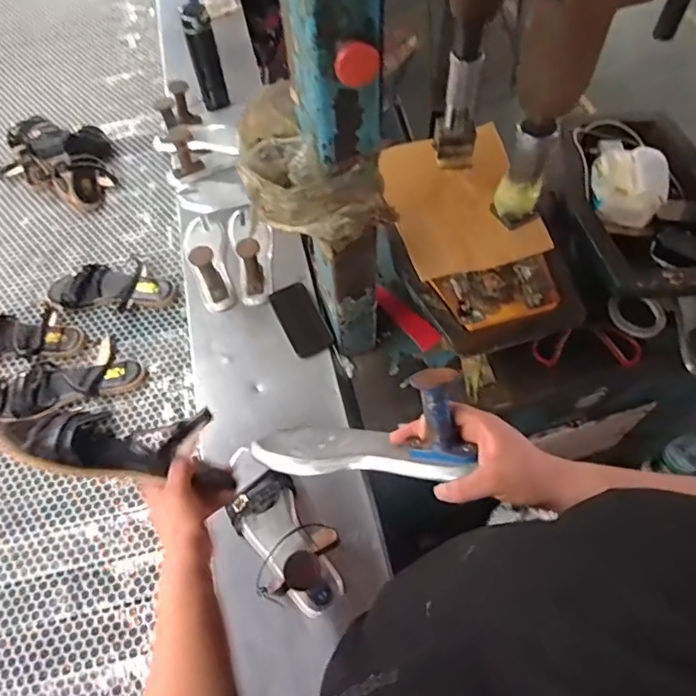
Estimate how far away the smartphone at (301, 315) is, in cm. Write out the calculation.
Edge pixels: (284, 288), (319, 354)
Actual size across the view ≈ 13.7 cm
Size in pixels = √((319 − 284)² + (354 − 288)²) = 75 px
Focal length ≈ 530 px
Distance = focal length × actual size / size in pixels = 530 × 13.7 / 75 = 96.8 cm
